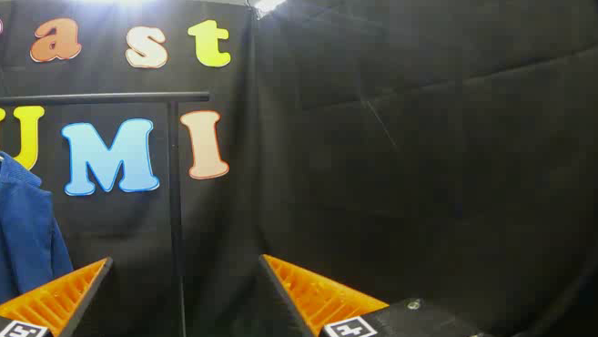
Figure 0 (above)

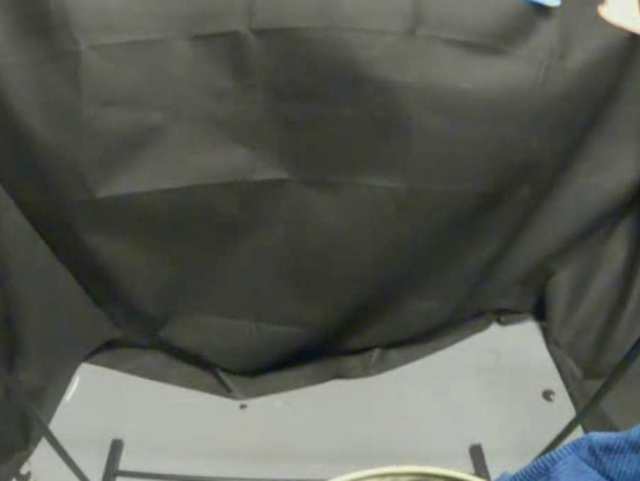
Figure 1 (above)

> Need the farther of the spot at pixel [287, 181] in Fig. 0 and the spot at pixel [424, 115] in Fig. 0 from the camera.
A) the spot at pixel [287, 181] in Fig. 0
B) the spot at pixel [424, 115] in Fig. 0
A
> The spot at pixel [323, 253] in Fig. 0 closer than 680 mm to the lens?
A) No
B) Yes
A
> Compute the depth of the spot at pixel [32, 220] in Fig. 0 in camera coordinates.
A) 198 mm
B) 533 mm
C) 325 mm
C
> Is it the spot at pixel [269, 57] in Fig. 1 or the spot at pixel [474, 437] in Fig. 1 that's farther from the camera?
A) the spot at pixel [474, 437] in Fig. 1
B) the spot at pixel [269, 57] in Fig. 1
A
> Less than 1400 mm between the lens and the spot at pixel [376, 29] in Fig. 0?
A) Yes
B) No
A
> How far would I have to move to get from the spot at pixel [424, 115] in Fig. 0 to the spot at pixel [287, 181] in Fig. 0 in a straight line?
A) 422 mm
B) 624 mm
B
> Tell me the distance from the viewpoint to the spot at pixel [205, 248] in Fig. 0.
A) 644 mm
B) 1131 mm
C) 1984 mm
B
